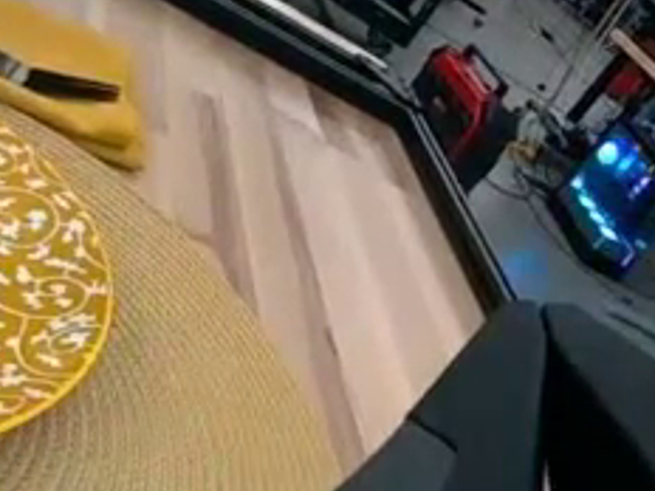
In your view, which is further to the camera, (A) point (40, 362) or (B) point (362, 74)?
(B) point (362, 74)

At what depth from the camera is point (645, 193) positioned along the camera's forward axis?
2367 mm

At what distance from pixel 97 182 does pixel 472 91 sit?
5.871 ft

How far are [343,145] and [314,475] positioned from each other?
0.324m

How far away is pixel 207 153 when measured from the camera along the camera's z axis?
1.631ft

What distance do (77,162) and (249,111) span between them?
17.8 cm

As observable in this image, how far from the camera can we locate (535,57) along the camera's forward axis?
325.4 centimetres

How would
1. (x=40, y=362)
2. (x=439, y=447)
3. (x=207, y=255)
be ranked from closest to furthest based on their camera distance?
(x=439, y=447) → (x=40, y=362) → (x=207, y=255)

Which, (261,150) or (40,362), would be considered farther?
(261,150)

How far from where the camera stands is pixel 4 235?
343 millimetres

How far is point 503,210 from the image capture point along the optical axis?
94.87 inches

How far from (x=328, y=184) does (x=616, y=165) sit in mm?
2049

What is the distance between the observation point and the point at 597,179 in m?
2.480

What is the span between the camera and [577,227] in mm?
2492

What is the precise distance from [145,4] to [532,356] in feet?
1.922

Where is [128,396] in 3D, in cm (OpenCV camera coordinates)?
(-6.5, 5.0, 32.2)

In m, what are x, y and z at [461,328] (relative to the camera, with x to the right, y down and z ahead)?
(0.076, 0.046, 0.513)

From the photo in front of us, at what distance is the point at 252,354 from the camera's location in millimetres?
383

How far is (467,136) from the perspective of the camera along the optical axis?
2117 millimetres

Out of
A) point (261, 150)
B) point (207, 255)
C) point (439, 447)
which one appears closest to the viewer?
point (439, 447)

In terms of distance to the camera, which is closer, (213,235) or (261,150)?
(213,235)

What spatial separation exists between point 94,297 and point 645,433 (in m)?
0.276

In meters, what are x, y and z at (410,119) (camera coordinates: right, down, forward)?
(0.070, -0.103, 0.747)
